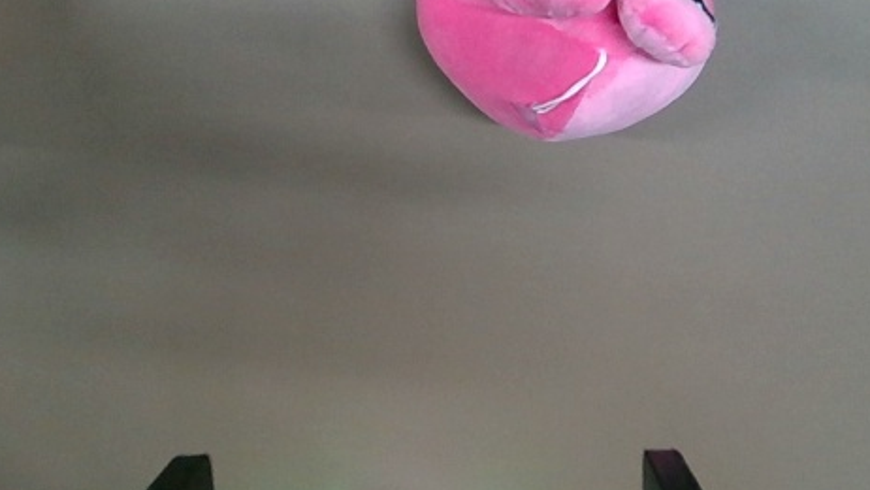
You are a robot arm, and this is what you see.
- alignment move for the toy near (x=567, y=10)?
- That's 5.6 centimetres right and 12.9 centimetres up.
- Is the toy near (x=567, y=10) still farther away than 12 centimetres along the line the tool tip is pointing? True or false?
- True
